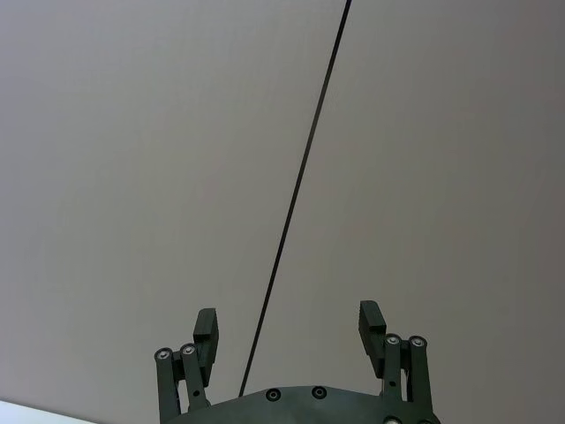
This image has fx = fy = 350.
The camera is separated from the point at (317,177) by 30.9 cm.
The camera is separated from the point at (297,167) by 30.9 cm.
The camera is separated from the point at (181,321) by 34.8 cm.
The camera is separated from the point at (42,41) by 30.1 cm.
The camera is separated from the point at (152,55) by 29.8 cm.
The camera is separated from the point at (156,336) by 35.3 cm.
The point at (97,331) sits 35.7 cm from the camera.
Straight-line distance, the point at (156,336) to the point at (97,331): 6.3 cm.
